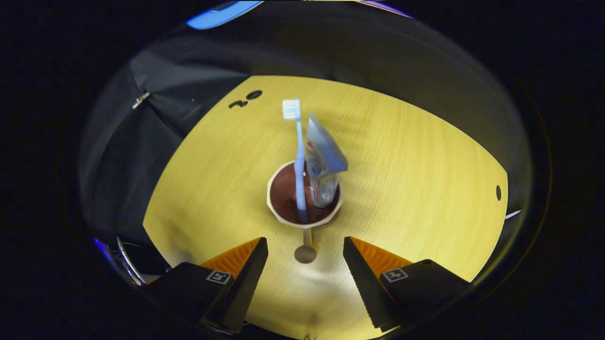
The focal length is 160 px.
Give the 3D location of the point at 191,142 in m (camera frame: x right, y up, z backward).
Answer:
(-0.340, 0.113, -0.363)

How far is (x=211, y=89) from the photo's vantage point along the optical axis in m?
0.457

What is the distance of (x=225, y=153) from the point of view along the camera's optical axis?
32.4 centimetres

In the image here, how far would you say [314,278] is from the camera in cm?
19.8

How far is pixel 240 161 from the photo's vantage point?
0.308 m

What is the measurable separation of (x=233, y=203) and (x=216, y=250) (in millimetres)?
126

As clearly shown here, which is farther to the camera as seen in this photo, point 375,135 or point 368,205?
point 375,135

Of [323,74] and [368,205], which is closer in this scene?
[368,205]

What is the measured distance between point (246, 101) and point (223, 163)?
0.236m

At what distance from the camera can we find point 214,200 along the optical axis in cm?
28.2

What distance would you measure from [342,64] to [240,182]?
15.76 inches

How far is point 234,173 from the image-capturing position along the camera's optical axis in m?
0.299

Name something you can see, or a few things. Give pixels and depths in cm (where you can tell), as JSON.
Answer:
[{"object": "toothpaste", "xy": [324, 158]}, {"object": "desk", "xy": [406, 156], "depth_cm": 25.3}, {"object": "cup", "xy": [283, 214]}]

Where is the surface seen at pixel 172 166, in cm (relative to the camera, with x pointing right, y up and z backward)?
(-40.6, 2.9, -34.4)

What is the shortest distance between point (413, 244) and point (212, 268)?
0.297m

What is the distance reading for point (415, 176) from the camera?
0.774 feet

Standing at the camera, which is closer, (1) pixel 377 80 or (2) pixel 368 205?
(2) pixel 368 205

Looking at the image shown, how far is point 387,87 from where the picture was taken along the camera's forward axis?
282 mm
